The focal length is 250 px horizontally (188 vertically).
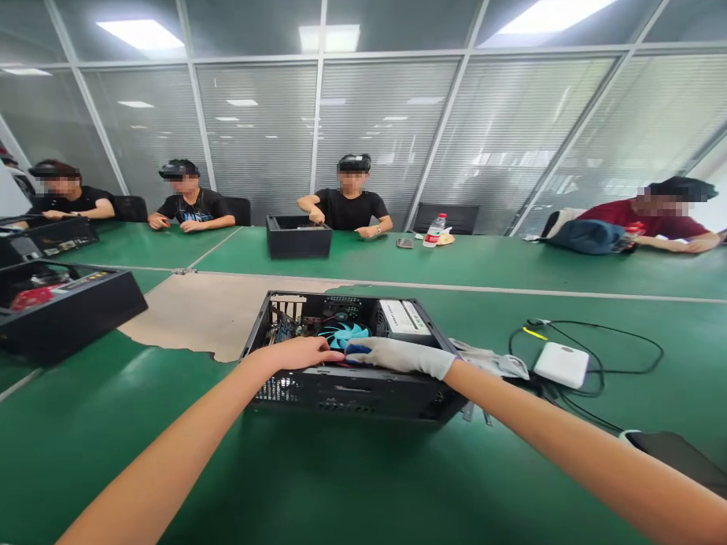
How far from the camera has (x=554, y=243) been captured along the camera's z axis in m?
1.822

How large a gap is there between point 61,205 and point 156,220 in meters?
0.874

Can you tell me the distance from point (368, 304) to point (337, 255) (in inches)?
26.52

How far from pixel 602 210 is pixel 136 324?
3.223 metres

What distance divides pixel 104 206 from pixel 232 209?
88.9 cm

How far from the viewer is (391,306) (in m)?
0.583

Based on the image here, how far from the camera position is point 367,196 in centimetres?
167.9

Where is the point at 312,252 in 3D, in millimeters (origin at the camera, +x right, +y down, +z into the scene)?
(-242, -128, 1155)

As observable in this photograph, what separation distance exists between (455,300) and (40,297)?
136.3 cm

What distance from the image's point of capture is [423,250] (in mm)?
1548

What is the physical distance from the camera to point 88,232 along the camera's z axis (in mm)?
983

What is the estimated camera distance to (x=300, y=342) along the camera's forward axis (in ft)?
1.283

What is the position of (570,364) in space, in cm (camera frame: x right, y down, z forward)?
(45.6, 28.3, 72.9)

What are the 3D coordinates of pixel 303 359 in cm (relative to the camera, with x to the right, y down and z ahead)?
(-9.0, 17.5, 36.2)

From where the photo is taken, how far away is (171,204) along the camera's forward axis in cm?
157.2

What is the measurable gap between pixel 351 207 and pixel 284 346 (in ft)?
4.860

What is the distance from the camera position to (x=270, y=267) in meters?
1.059

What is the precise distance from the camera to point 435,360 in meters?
0.385
